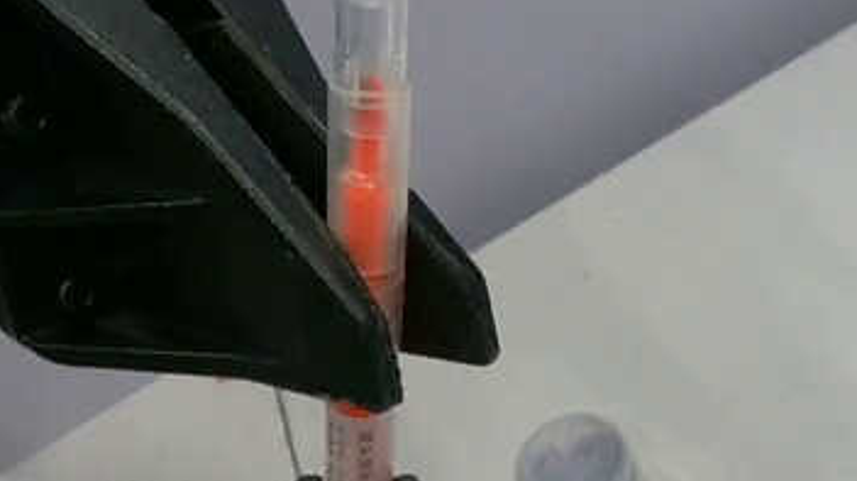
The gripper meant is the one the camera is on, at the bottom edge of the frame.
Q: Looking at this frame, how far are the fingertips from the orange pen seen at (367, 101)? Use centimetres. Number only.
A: 6.3
